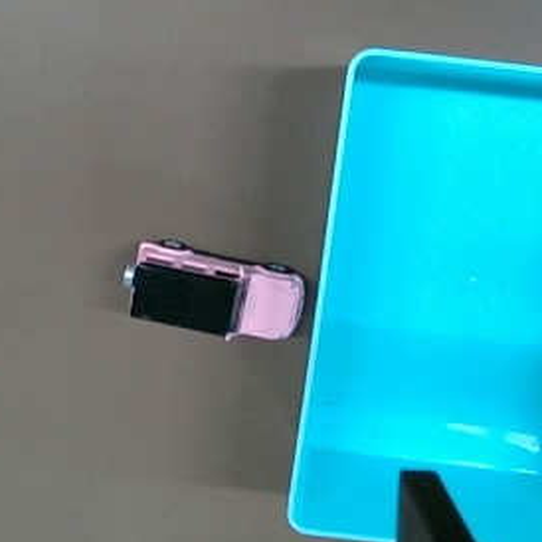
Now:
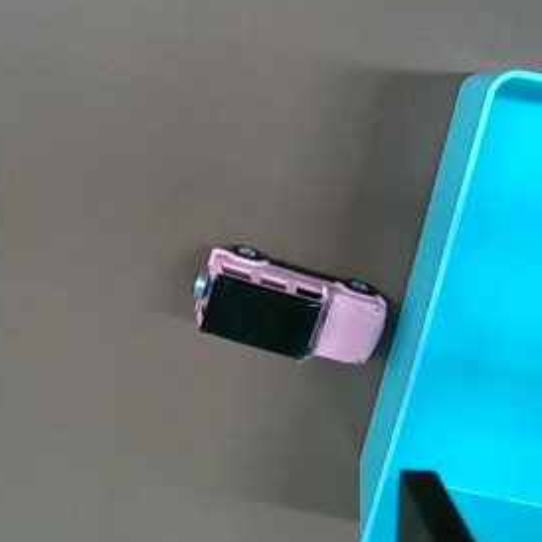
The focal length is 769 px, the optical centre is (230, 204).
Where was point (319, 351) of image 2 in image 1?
[243, 329]
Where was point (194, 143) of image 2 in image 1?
[116, 149]
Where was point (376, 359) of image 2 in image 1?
[300, 334]
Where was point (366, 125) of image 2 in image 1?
[268, 120]
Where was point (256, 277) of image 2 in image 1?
[177, 264]
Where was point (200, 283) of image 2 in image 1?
[129, 274]
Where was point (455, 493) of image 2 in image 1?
[389, 459]
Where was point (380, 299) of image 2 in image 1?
[296, 277]
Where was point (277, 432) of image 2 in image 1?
[218, 413]
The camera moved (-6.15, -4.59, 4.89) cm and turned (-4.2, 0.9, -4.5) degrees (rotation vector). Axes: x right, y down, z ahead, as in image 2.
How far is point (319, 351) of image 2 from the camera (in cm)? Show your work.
In image 1: (243, 329)
Lens distortion: small
Corrected for the turn = (243, 329) rotated by (4.2, -0.9, 4.5) degrees = (223, 272)
Shift in x = 223 - 319 = -96 px
Pixels from centre = 223 - 230 = -7 px
Depth = (focal length · move right - pixels from centre · move ahead) / shift = (769 · (-6.15) - (-7) · 4.89) / (-96) = (-4729.35 - (-34.23)) / (-96) = -4695.12 / (-96) = 48.9 cm
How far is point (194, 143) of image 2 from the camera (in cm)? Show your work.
In image 1: (116, 149)
Lens distortion: small
Corrected for the turn = (116, 149) rotated by (4.2, -0.9, 4.5) degrees = (110, 82)
Shift in x = 110 - 194 = -84 px
Pixels from centre = 110 - 230 = -120 px
Depth = (focal length · move right - pixels from centre · move ahead) / shift = (769 · (-6.15) - (-120) · 4.89) / (-84) = (-4729.35 - (-586.8)) / (-84) = -4142.55 / (-84) = 49.3 cm
